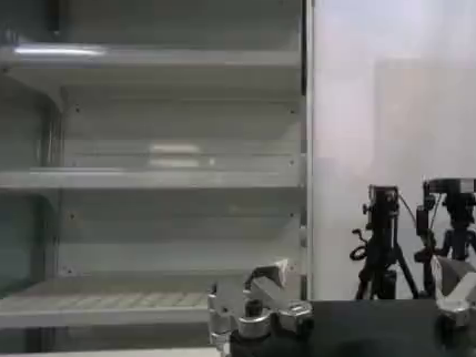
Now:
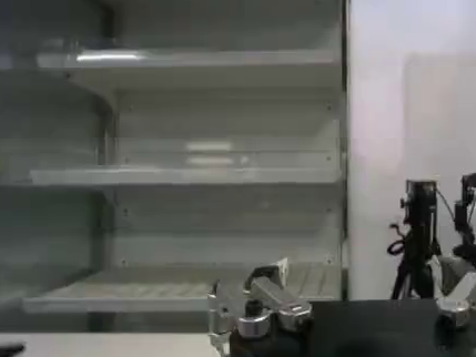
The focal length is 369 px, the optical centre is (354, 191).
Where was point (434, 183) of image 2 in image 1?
[395, 188]
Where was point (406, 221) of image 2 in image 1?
[369, 226]
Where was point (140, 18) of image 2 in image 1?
[90, 11]
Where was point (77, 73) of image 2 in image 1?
[14, 68]
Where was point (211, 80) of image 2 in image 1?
[167, 80]
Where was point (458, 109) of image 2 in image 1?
[422, 114]
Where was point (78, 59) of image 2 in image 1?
[14, 52]
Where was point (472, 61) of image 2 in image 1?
[435, 68]
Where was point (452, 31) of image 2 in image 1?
[416, 37]
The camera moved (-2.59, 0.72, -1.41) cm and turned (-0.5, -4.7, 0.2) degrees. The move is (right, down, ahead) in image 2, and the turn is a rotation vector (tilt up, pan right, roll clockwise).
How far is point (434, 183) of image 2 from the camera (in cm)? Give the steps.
Match in image 1: (395, 188)
Lens distortion: small
Corrected for the turn = (395, 188) rotated by (0.5, 4.7, -0.2) degrees = (426, 185)
Disparity in x = 426 - 434 = -8 px, too small to triangulate
Depth by eye ≈ 106.7 cm
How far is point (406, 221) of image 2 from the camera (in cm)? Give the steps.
Match in image 1: (369, 226)
Lens distortion: small
Corrected for the turn = (369, 226) rotated by (0.5, 4.7, -0.2) degrees = (400, 223)
Disparity in x = 400 - 406 = -6 px, too small to triangulate
Depth by eye ≈ 119.8 cm
